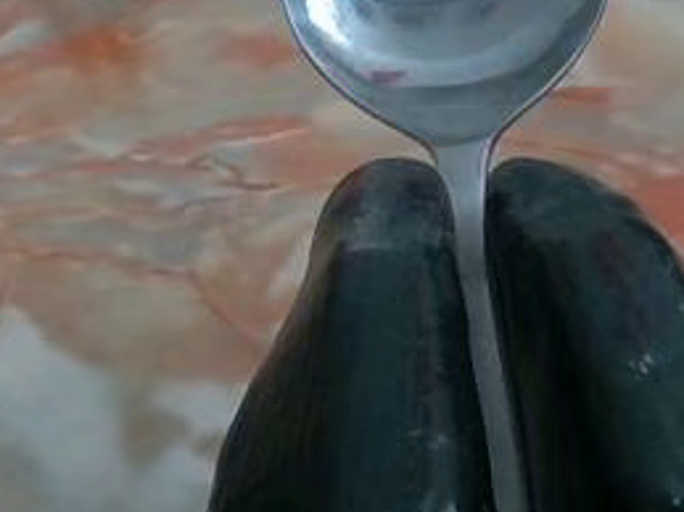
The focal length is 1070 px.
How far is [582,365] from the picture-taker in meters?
0.07

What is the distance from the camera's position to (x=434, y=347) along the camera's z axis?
0.07m

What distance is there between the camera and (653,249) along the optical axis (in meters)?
0.08

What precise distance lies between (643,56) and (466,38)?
0.19m

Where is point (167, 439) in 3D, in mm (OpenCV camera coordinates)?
(-34, 35, 209)

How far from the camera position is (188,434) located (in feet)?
0.69

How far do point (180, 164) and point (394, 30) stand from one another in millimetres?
163

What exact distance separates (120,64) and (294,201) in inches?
3.62

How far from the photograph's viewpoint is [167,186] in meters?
0.27

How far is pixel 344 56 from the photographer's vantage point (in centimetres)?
11.9

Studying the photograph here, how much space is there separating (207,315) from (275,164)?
0.176 feet

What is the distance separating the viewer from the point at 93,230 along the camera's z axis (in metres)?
0.26

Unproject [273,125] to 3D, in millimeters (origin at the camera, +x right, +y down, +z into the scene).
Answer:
(-19, -36, 284)

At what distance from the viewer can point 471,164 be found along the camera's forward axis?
113mm

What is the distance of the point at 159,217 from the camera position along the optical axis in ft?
0.85

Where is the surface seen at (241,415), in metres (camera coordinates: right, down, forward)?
(-0.007, 0.011, 0.076)
